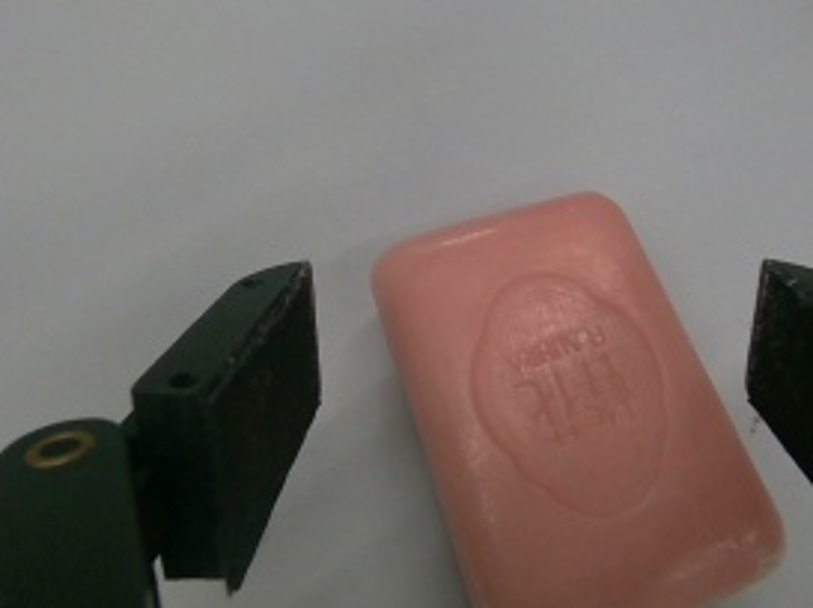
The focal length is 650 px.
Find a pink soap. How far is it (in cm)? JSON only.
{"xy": [614, 520], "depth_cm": 10.2}
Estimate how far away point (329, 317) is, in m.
0.145
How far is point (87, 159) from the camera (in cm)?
16.0
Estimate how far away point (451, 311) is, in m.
0.116
